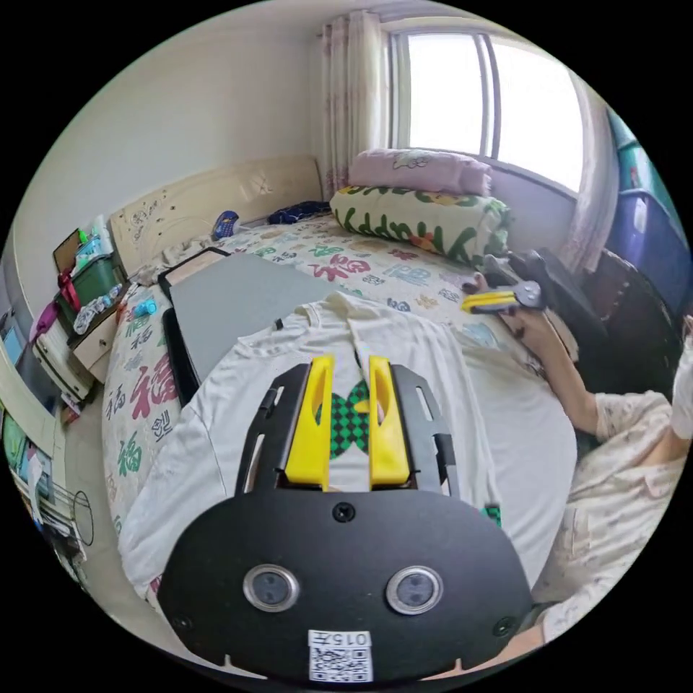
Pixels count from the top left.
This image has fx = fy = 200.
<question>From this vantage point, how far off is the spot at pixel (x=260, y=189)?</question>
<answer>roughly 63.7 in</answer>
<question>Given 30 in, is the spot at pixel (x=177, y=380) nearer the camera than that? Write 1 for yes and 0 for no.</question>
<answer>1</answer>
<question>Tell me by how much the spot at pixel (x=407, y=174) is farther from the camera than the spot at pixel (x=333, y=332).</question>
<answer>roughly 13.7 in</answer>
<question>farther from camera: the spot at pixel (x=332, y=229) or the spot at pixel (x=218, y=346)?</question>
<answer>the spot at pixel (x=332, y=229)</answer>
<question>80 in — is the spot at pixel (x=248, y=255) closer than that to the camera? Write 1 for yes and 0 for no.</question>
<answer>1</answer>
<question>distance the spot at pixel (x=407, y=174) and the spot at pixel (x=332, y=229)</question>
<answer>roughly 26.5 in</answer>
